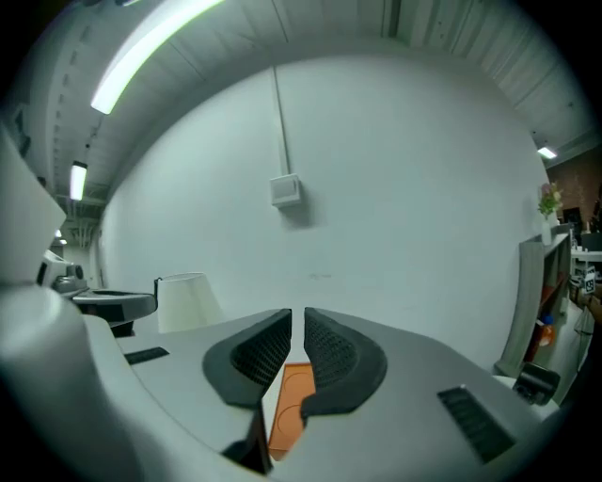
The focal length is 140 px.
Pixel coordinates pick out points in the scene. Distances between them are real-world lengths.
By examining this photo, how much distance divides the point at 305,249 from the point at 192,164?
0.706 meters

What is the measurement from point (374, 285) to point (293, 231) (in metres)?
0.293

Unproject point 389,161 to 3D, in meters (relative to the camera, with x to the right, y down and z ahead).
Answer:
(0.282, -0.243, 0.373)

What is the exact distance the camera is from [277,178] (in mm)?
401

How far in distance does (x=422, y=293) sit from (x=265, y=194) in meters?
0.594

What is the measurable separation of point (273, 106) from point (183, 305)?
2.576ft

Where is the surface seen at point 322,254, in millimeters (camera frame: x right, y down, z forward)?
(63, 48, 410)

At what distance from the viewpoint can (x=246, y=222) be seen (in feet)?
1.540

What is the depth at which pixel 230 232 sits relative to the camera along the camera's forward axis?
1.588 ft

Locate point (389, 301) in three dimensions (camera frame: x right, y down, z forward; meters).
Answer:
(0.264, 0.188, 0.359)

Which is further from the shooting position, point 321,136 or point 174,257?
point 174,257

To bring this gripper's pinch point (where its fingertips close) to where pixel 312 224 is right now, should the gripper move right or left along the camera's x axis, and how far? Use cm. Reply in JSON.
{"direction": "right", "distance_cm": 4.3}

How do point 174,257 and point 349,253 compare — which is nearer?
point 349,253

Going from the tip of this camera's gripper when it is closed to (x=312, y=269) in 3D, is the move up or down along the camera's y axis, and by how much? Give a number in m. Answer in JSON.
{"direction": "down", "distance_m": 0.041}

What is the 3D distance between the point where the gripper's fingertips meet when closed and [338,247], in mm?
317

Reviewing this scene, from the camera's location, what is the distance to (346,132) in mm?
405

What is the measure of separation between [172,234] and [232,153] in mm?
502

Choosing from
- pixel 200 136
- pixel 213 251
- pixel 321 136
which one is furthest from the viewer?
pixel 200 136

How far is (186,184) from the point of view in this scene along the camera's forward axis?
56.3cm

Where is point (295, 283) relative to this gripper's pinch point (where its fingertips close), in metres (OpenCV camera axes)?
(-0.008, 0.088, 0.317)

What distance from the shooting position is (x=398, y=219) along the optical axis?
36.4cm

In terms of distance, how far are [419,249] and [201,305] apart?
63.2 centimetres

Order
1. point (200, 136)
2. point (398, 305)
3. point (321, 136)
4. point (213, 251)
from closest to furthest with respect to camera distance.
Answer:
point (398, 305)
point (321, 136)
point (213, 251)
point (200, 136)

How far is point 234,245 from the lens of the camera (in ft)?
1.568

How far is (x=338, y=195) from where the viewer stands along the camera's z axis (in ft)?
1.332

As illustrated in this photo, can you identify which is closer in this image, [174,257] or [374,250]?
[374,250]

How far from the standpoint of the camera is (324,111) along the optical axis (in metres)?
0.424
